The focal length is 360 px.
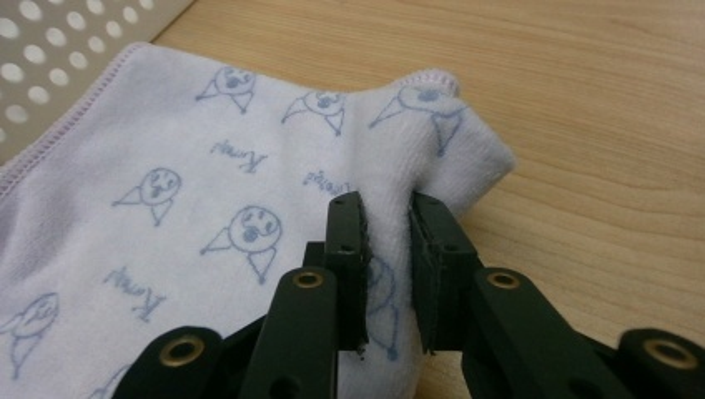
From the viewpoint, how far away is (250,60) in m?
0.22

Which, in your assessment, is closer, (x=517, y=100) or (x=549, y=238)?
(x=549, y=238)

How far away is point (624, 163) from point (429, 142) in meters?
0.09

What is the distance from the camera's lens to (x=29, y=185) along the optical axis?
0.438 ft

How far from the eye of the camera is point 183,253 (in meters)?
0.11

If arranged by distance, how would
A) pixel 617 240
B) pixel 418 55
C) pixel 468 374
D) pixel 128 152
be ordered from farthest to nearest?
pixel 418 55 > pixel 128 152 > pixel 617 240 > pixel 468 374

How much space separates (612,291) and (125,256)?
155 millimetres

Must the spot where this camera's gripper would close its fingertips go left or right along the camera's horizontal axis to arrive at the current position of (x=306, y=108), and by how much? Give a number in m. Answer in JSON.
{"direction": "left", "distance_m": 0.026}

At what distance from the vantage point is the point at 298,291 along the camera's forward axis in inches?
2.57

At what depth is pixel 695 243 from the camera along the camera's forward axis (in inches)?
4.65

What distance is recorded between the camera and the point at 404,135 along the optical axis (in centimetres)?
9.6

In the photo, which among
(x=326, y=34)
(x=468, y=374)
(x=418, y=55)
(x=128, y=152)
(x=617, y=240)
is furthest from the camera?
(x=326, y=34)

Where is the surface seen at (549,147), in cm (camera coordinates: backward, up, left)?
(-14.7, 2.1, -8.1)

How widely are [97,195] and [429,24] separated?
0.18 m

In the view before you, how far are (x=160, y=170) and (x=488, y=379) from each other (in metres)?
0.13

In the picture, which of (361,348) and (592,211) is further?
(592,211)

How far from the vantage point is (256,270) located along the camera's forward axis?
97 millimetres

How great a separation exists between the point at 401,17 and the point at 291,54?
2.67 inches

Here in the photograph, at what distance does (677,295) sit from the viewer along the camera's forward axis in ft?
0.36

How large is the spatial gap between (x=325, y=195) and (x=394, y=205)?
0.02 meters

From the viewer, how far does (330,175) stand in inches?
4.36

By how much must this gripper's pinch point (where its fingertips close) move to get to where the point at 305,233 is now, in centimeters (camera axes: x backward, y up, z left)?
(1.3, -0.3, 2.2)

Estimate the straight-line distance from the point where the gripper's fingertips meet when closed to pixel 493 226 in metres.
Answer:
0.05

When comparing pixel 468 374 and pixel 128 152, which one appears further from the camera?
pixel 128 152

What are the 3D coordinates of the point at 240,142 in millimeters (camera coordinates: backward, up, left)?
(-140, 22, 43)

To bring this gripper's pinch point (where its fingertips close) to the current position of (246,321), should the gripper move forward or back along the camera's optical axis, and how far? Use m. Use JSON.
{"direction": "back", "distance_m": 0.022}

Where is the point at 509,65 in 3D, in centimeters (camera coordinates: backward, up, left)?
(-17.5, 6.5, -7.7)
